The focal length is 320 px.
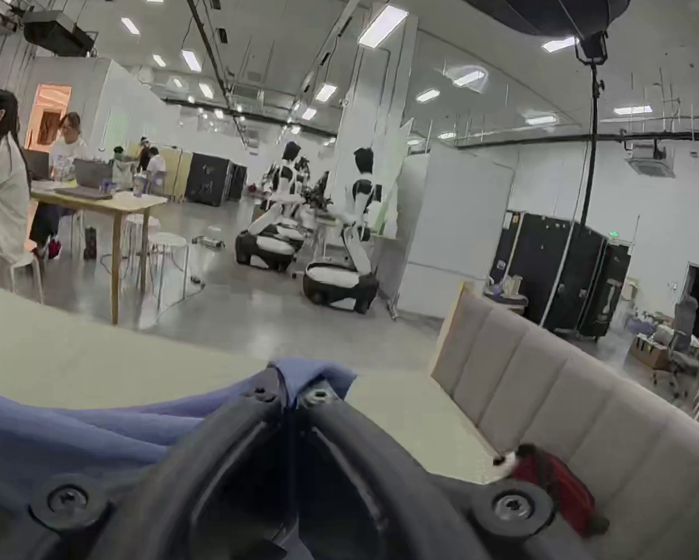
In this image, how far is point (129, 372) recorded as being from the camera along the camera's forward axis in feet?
2.19

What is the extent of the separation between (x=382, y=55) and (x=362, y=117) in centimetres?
134.3

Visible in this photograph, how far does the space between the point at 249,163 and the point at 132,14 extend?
15.754 feet

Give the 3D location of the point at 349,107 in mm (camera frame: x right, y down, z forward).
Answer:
(82, -3156, 5246)

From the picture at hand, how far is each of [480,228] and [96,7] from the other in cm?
854.5

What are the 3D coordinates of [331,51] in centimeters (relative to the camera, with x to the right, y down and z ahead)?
(-22.8, -483.5, 554.1)

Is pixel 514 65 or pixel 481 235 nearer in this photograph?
pixel 481 235

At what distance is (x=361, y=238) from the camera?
300.7 cm

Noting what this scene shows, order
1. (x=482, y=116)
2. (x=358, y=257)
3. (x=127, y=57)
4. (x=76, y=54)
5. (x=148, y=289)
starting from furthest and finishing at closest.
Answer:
(x=482, y=116) → (x=127, y=57) → (x=76, y=54) → (x=358, y=257) → (x=148, y=289)

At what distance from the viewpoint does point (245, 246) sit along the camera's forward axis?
3400mm

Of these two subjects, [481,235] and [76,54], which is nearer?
[481,235]

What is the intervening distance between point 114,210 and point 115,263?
0.33m

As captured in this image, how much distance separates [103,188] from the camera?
145.2cm

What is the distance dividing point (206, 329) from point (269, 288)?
3.738 feet

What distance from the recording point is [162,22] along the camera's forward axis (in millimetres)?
4434

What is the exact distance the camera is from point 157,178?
17.362 feet

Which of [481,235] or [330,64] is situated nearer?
[481,235]

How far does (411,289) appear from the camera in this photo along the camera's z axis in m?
3.18

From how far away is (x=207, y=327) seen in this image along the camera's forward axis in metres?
1.94

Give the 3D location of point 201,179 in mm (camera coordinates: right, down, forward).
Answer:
(-3381, -2274, 6427)

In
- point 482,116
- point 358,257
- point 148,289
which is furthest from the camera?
point 482,116

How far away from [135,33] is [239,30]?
253.0 cm

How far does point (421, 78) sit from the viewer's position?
19.643ft
